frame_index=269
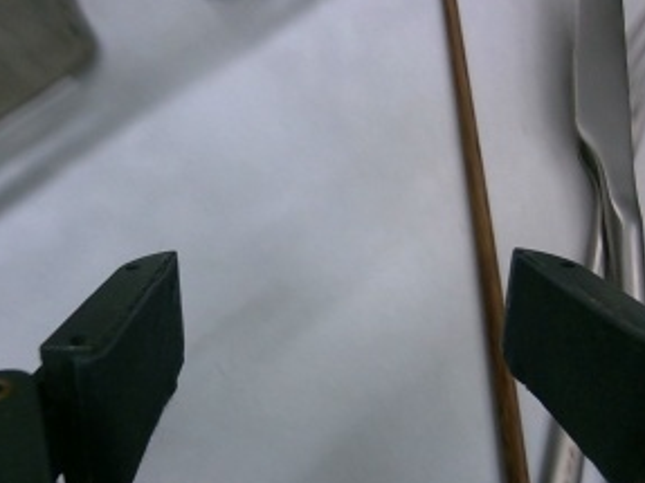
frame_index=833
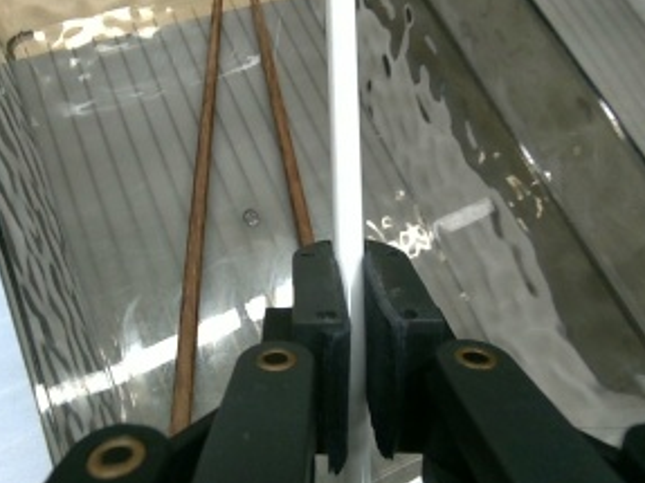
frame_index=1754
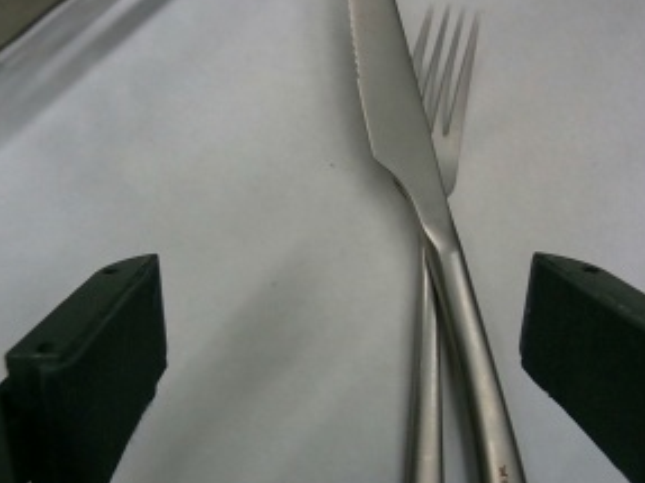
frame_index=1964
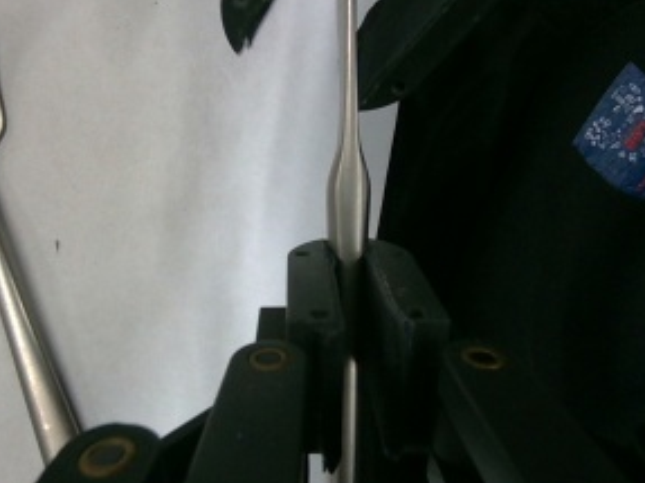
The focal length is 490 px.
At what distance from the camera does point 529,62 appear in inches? 9.1 in.
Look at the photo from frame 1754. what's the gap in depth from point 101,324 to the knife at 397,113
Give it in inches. 3.4 in.
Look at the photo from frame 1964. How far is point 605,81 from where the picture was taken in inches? 8.5 in.
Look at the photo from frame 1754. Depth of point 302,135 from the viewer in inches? 6.6 in.
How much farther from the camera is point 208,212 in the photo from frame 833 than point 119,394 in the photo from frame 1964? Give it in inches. 2.5 in.
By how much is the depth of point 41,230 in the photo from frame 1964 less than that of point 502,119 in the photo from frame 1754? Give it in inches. 1.5 in.
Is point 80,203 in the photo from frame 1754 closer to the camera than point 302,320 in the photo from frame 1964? No.
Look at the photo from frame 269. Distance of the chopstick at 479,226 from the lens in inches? 6.8 in.
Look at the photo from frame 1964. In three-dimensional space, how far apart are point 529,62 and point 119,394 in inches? 8.8 in.
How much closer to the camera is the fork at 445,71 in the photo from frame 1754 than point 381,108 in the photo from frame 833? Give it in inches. 2.1 in.
